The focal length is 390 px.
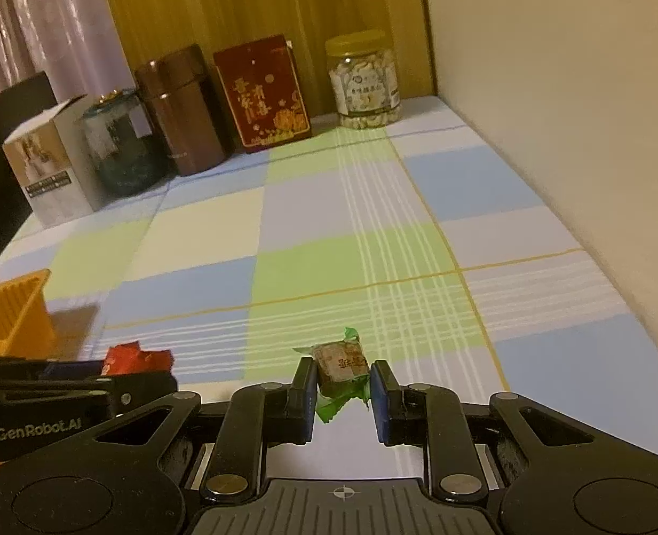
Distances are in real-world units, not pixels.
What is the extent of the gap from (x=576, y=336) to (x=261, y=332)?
0.24m

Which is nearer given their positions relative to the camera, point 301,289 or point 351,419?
point 351,419

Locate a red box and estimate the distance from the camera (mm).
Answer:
[264, 91], 535 mm

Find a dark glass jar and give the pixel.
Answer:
(123, 144)

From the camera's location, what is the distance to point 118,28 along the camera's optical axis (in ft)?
1.68

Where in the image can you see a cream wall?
[611, 144]

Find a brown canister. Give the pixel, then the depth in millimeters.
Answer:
(184, 110), 537 millimeters

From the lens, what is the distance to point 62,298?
1.400 feet

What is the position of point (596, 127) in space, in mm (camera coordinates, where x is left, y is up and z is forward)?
(-204, 109, 243)

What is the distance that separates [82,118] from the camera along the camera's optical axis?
52.7 centimetres

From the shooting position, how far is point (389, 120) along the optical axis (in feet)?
1.86

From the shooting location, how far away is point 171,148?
1.878ft

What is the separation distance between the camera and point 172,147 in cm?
57.2

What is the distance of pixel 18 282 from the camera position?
35.0 centimetres

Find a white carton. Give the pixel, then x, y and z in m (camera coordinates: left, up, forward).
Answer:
[51, 166], at (0.454, 0.166, 0.523)

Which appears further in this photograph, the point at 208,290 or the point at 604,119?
the point at 208,290

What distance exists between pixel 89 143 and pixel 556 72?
0.65 meters

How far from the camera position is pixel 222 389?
0.903ft

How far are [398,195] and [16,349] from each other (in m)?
0.42

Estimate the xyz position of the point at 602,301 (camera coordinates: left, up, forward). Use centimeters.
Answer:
(-20.8, -2.5, 25.2)

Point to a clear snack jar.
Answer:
(363, 80)

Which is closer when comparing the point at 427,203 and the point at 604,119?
the point at 604,119

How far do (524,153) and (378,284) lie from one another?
0.753 ft
